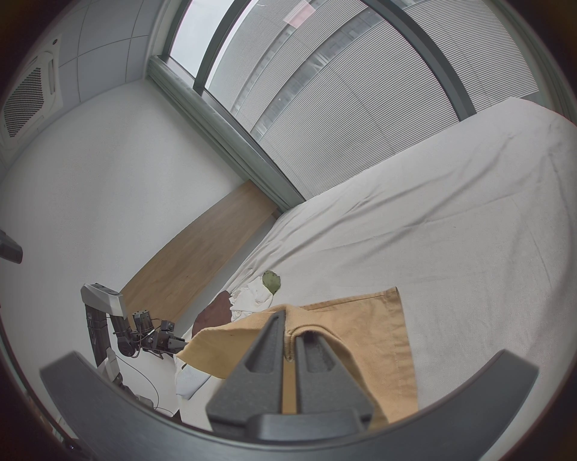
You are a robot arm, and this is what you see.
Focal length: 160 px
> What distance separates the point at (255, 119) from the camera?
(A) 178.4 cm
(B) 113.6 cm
B
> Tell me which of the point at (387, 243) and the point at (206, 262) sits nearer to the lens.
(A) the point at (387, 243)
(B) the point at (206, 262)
A
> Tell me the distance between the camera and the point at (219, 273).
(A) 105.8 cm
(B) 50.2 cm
A
